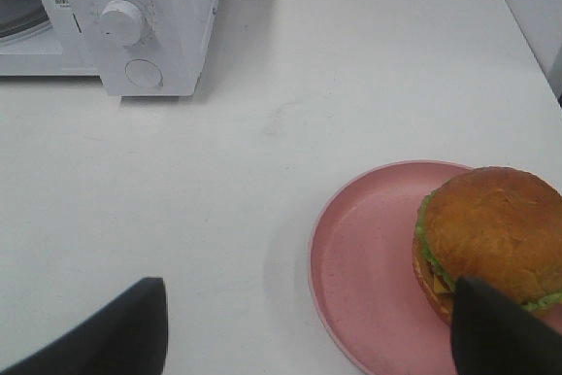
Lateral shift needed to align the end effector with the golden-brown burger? right 4.7in
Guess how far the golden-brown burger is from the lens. ~11.7in
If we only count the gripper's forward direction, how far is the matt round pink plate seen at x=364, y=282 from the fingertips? ~8.9in
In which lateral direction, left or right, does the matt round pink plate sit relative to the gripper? right
